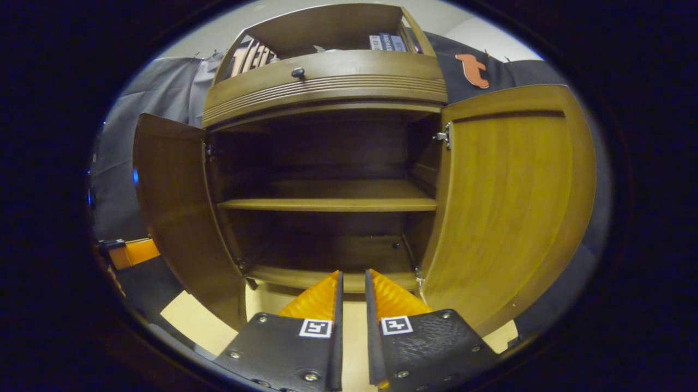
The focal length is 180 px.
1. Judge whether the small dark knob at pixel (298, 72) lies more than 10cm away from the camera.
Yep
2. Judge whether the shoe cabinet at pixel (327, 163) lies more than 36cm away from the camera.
Yep
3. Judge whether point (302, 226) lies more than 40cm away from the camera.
Yep
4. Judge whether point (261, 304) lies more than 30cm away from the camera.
Yep
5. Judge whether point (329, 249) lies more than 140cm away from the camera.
Nope
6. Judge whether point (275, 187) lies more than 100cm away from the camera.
Nope
